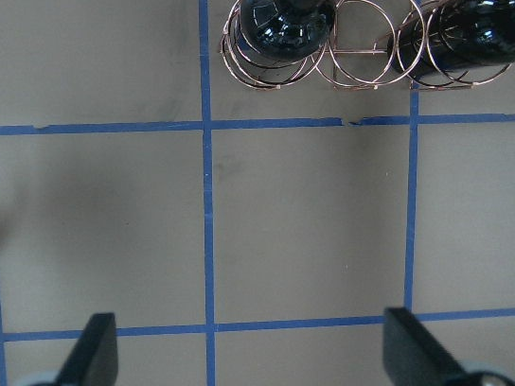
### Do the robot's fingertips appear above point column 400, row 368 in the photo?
yes

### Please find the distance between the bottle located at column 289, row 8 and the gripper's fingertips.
207 mm

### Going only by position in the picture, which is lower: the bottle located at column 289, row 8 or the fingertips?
the fingertips

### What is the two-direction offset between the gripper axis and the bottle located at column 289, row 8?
37 mm to the right and 146 mm up

